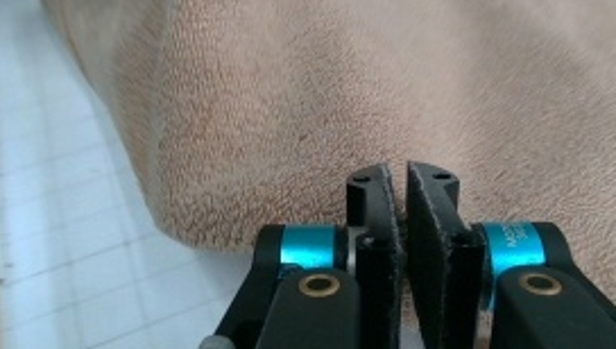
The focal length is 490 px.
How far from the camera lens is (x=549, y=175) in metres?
0.179

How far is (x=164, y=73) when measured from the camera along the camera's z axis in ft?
0.555

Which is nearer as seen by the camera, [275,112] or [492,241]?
[492,241]

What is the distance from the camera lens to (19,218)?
22.3 cm

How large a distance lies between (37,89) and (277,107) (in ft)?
0.567

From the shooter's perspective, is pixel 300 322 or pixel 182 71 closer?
pixel 300 322

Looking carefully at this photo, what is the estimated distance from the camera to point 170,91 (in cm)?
16.5

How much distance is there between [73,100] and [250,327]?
0.759ft

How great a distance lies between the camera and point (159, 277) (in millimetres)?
205

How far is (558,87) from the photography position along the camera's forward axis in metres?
0.210

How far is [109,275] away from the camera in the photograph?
0.674 ft

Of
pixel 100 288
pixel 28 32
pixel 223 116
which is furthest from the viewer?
pixel 28 32

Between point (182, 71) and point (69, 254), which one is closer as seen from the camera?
point (182, 71)

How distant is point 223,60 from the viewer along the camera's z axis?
16.9 cm

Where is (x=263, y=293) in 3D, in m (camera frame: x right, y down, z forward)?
(-0.007, 0.019, 0.077)

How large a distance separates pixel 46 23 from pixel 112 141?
10.9 cm

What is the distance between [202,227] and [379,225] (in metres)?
0.064

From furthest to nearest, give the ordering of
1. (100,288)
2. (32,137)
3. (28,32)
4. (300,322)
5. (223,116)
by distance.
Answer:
(28,32), (32,137), (100,288), (223,116), (300,322)

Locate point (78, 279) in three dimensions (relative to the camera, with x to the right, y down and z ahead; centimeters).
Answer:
(-9.2, 4.3, 20.5)

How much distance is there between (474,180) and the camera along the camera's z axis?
7.18 inches

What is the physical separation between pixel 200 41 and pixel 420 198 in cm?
10.9

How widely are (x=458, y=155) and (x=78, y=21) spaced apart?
0.201 meters

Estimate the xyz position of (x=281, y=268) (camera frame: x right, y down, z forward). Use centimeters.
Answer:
(-0.4, 1.6, 8.3)
